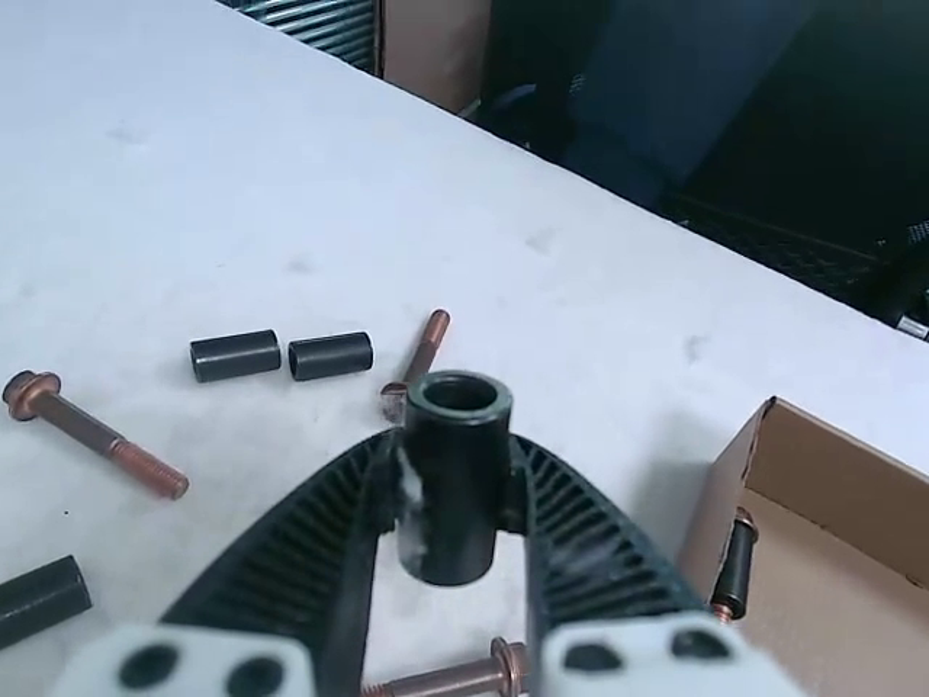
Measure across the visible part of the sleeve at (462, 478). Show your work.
Real size ≈ 2.0 cm
Edges: (400, 477), (509, 479)
Apparent size = √((509 - 400)² + (479 - 477)²) = 109 px
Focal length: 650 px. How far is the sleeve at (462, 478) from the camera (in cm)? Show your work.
Distance from the camera = focal length × real size / apparent size = 650 × 2.0 / 109 = 11.9 cm
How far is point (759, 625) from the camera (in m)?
0.25
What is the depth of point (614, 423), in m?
0.30
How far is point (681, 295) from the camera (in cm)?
39.0
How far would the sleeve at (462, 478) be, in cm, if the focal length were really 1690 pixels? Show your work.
Distance from the camera = focal length × real size / apparent size = 1690 × 2.0 / 109 = 31.0 cm
